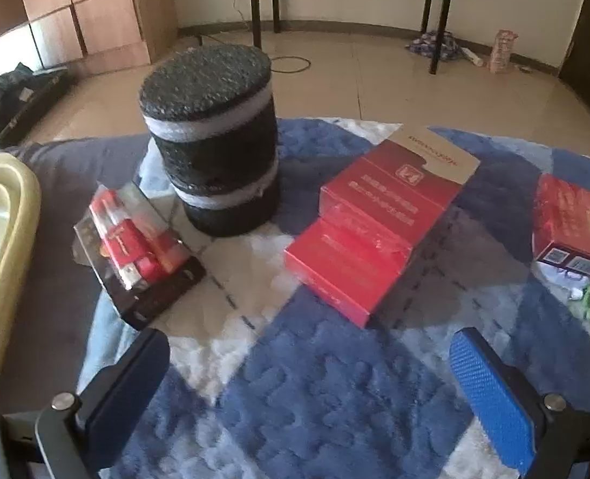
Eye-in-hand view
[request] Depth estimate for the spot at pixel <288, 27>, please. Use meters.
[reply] 1.569 meters
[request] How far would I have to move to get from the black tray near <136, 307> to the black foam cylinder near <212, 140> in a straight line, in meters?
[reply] 0.097 meters
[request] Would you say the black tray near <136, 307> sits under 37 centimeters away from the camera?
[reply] yes
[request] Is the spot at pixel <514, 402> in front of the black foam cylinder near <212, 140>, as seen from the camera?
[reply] yes
